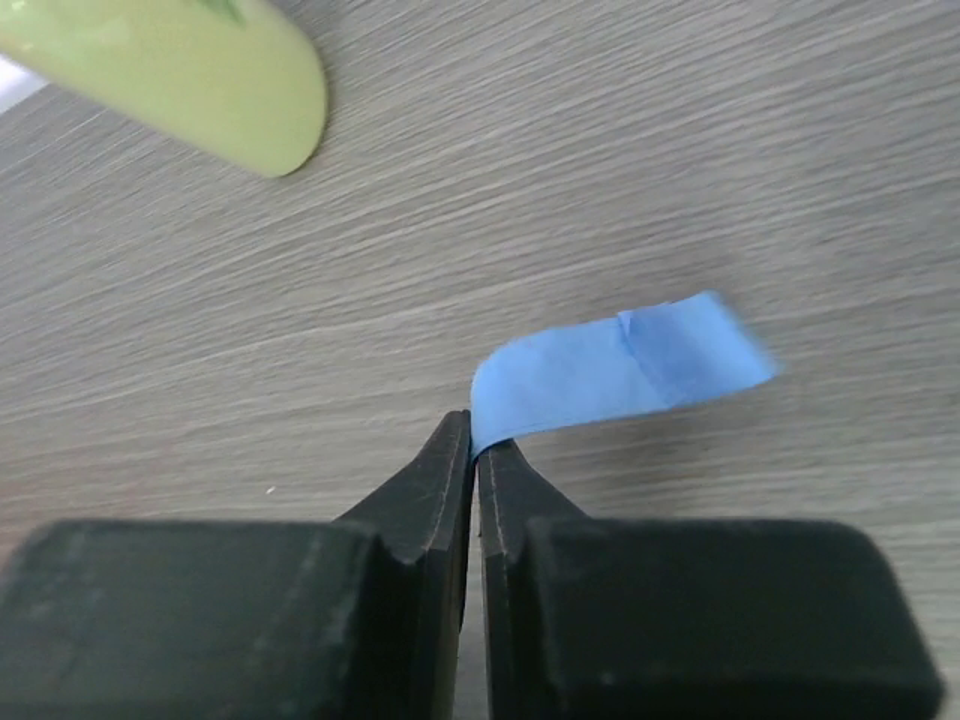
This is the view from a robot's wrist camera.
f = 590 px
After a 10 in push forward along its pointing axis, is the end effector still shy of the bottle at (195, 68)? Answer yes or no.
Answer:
no
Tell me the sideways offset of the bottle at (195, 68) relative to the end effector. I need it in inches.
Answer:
left by 3.8
